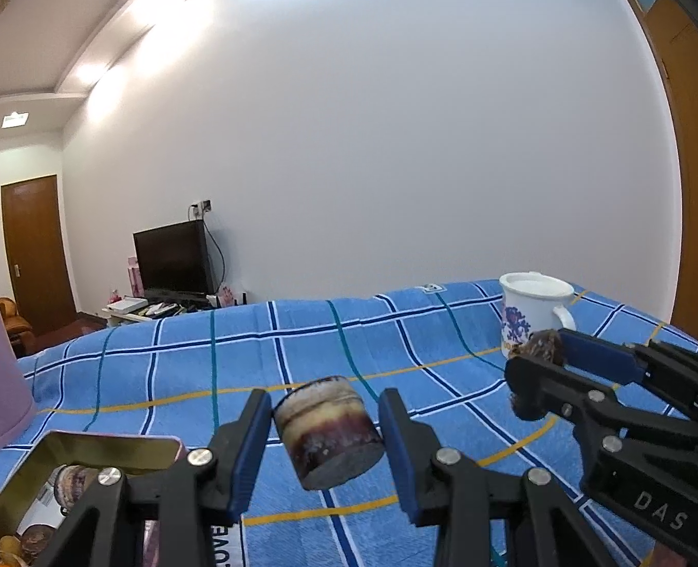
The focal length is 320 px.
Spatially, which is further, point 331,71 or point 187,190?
point 187,190

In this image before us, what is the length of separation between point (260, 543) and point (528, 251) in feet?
4.15

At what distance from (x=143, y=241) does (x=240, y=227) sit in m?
0.82

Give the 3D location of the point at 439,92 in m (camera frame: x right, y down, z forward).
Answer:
(0.383, -0.792, 1.081)

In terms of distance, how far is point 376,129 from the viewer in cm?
123.0

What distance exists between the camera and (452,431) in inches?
9.09

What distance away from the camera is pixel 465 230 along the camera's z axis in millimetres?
1194

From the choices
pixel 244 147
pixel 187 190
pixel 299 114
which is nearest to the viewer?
pixel 299 114

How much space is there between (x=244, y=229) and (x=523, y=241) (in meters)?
1.36

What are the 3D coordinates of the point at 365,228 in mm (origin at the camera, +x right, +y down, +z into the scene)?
(75, -242, 1361)

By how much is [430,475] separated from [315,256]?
56.77 inches

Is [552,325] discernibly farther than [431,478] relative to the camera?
Yes

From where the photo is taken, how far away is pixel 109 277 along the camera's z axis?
7.890ft

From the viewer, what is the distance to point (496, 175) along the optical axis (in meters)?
1.09

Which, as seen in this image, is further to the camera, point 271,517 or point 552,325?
point 552,325

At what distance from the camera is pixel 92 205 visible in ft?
7.60

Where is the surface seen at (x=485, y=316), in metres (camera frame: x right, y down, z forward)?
(0.194, 0.043, 0.413)

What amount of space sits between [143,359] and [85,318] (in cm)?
408.8

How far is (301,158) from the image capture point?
1398 mm

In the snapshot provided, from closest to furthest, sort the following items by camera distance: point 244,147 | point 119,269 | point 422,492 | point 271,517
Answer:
1. point 422,492
2. point 271,517
3. point 244,147
4. point 119,269

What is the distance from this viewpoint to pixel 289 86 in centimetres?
132.0

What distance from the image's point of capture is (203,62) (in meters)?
1.47

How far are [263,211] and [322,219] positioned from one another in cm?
33.7
